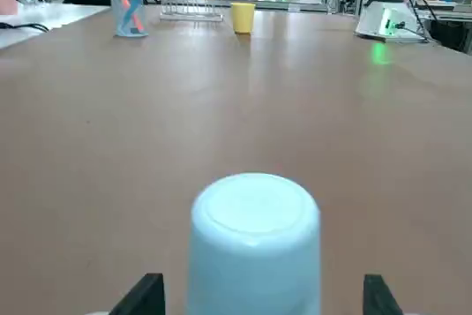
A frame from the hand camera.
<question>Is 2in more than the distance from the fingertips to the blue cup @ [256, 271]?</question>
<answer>yes</answer>
